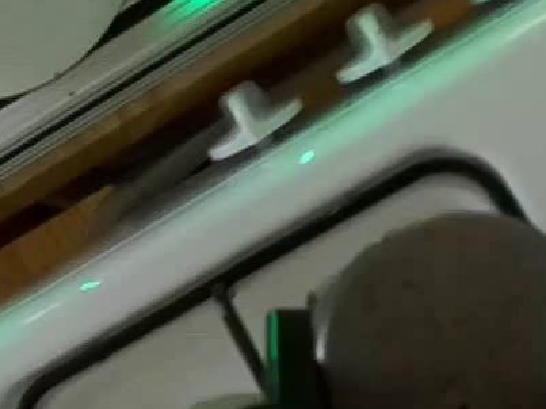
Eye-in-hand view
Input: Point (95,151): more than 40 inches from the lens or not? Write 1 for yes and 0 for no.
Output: 0
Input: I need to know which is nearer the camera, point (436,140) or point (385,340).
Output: point (385,340)
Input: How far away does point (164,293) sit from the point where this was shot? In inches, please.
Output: 16.2
